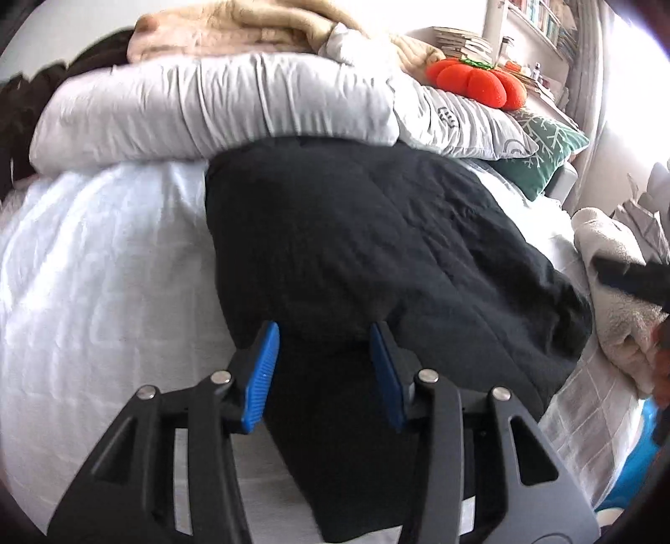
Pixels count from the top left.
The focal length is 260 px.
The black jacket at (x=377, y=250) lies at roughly 0.168 meters from the camera.
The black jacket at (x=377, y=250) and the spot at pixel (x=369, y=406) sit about 0.098 meters from each other.
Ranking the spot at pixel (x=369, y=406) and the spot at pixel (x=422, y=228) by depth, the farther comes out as the spot at pixel (x=422, y=228).
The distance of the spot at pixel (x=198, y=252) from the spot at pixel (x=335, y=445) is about 0.251 meters.
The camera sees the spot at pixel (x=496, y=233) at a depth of 0.205 meters.
